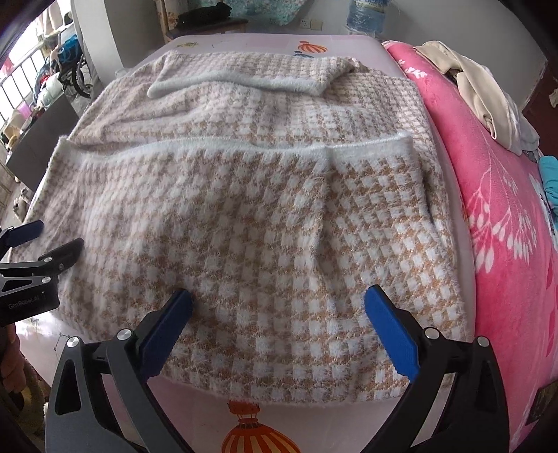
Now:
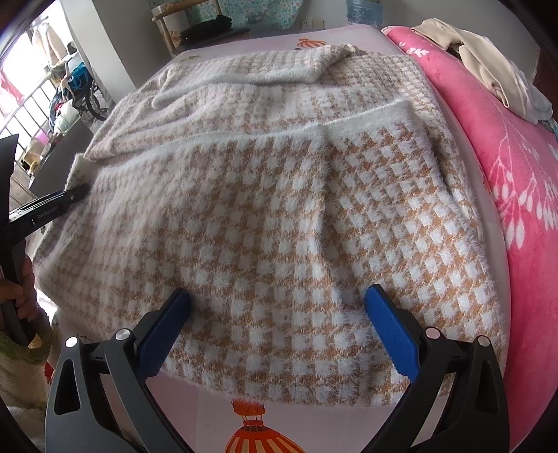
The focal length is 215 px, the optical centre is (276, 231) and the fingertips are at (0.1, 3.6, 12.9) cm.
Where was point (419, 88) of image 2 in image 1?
[416, 116]
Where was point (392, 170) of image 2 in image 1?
[385, 197]
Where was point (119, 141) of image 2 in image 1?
[111, 130]
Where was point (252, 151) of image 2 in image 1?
[258, 164]
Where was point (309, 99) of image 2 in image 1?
[314, 115]
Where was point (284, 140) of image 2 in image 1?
[291, 159]
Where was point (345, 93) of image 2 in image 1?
[349, 114]
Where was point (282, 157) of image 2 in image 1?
[287, 174]
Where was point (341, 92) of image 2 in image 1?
[346, 113]
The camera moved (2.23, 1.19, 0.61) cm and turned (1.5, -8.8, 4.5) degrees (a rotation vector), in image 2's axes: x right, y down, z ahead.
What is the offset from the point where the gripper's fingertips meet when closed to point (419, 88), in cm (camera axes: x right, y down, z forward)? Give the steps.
In image 1: (416, 116)
Lens distortion: too large to triangulate
Depth by eye ~ 15.2 cm
Right of the camera ~ 15.1 cm
Down from the camera ~ -15.1 cm
From the fingertips = (right, down, depth) - fingertips = (15.1, -15.1, 15.2) - (0.1, 3.6, 12.9) = (15.0, -18.7, 2.3) cm
Between the fingers? no
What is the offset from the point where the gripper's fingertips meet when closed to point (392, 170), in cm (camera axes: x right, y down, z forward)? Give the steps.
In image 1: (385, 197)
Lens distortion: too large to triangulate
Depth by eye ~ 12.4 cm
Right of the camera ~ 7.7 cm
Down from the camera ~ -4.1 cm
From the fingertips = (right, down, depth) - fingertips = (7.7, -4.1, 12.4) - (0.1, 3.6, 12.9) = (7.6, -7.7, -0.5) cm
Between the fingers? no
